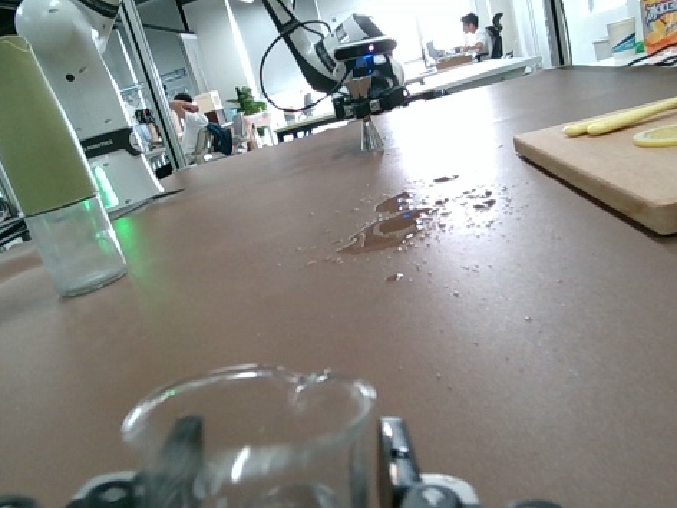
Can you tell if pixel (461, 345) is more than 400 millimetres away from the camera? (Y/N)
Answer:
N
Can you tell if pixel (277, 233) is more than 1000 millimetres away from the camera? (Y/N)
Answer:
N
Can you tell if pixel (202, 366) is more than 690 millimetres away from the camera? (Y/N)
Answer:
N
Can you tell if pixel (644, 309) is more than 380 millimetres away from the camera? (Y/N)
Answer:
N
Can you tell if pixel (461, 201) is more than 600 millimetres away from the camera? (Y/N)
Answer:
N
Can you tell if pixel (238, 419) is more than 90 millimetres away from the camera? (Y/N)
Answer:
Y
how far is pixel (646, 484) from pixel (277, 233) in real life
Answer:
428 millimetres
Depth to pixel (646, 484), please.
Answer:
147 millimetres
